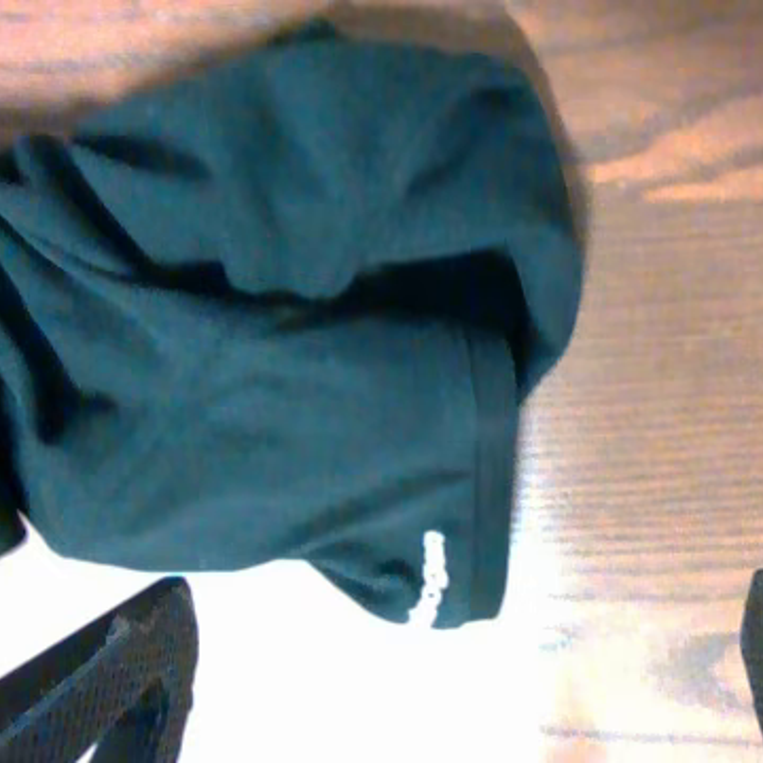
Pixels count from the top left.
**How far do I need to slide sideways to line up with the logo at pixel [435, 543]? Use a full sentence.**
The left-right offset of the logo at pixel [435, 543] with respect to the end effector is 1.2 cm left.

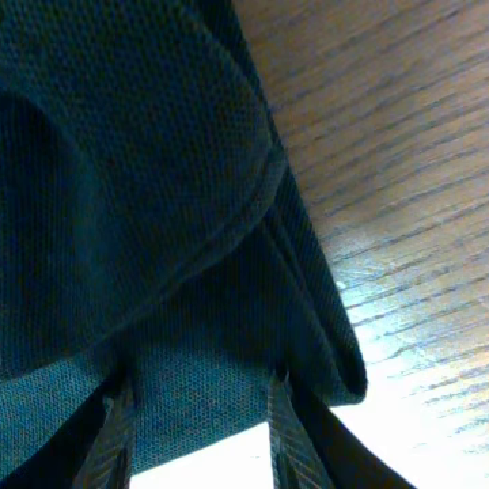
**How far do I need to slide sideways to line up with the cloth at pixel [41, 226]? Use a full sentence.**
The left-right offset of the cloth at pixel [41, 226] with respect to the end effector is 2.9 cm left.

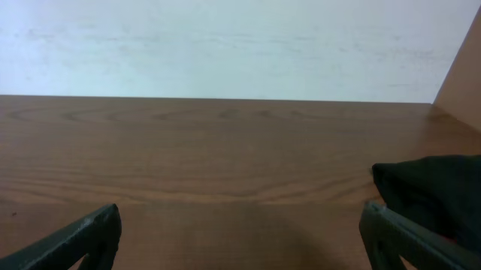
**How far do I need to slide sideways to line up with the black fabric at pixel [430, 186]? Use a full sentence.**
The left-right offset of the black fabric at pixel [430, 186] with respect to the end effector is 22.0 cm right.

